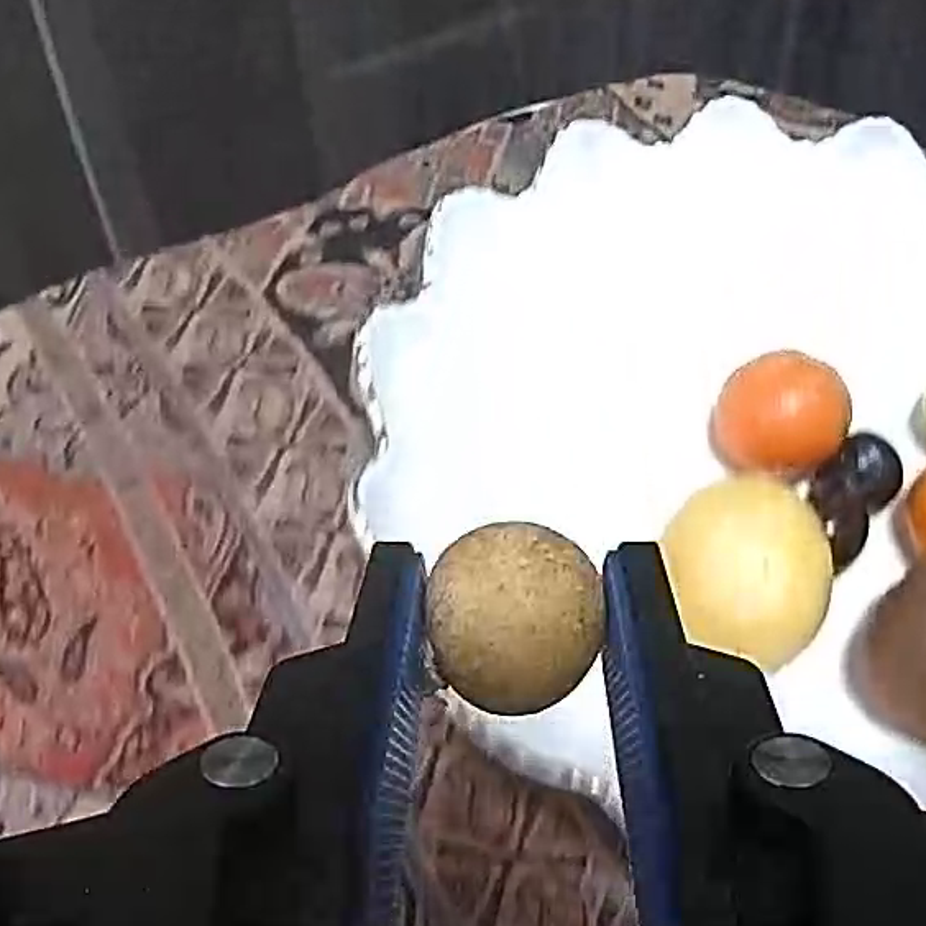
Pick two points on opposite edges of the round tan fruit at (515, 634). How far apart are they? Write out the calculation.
Actual size ≈ 2.3 cm
Edges: (515, 522), (515, 716)
Size in the image = 716 − 522 = 194 px
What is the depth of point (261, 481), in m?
0.347
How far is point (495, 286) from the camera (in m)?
0.349
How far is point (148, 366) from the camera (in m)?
0.380
